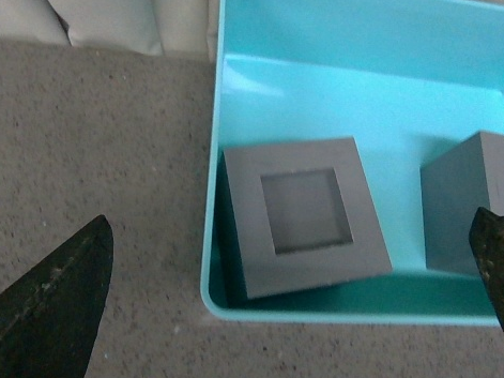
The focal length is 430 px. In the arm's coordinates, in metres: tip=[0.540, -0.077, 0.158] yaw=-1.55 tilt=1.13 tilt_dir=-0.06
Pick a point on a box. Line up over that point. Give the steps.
Box: at (302, 229)
Where the gripper would land: (192, 362)
Gap right in the image: about 0.053 m
Gap up in the image: about 0.066 m
Image right, in the arm's axes = (cos(yaw), sin(yaw)) = (cos(-1.55), sin(-1.55)) = (0.021, -1.000)
Image up, in the arm's axes = (-sin(yaw), cos(yaw)) = (1.000, 0.021)
Move = gap right * image right + gap up * image up = 0.053 * (0.021, -1.000) + 0.066 * (1.000, 0.021) = (0.067, -0.052) m
New position = tip + move = (0.540, -0.077) + (0.067, -0.052) = (0.607, -0.129) m
Length of the move = sqrt(0.067^2 + (-0.052)^2) = 0.085 m
Already lined up (within 0.02 m)? 0.085 >= 0.02, so no
